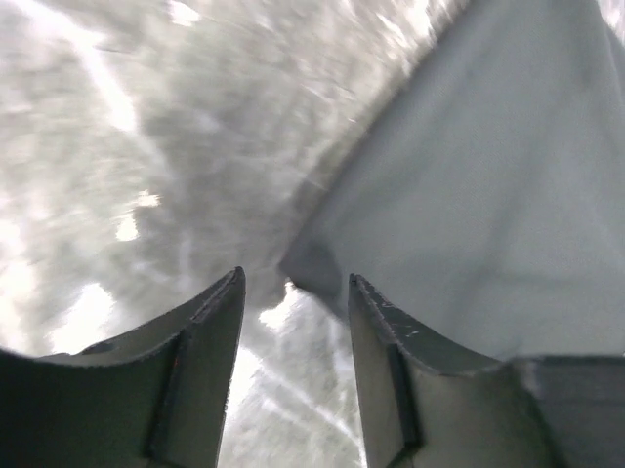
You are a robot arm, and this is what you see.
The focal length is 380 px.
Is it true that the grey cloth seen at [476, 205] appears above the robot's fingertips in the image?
Yes
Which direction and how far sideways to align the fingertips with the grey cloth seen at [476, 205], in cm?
Right by 10.1 centimetres
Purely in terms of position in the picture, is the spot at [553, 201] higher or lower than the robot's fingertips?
Higher
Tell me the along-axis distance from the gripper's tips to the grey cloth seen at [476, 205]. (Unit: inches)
2.9 inches
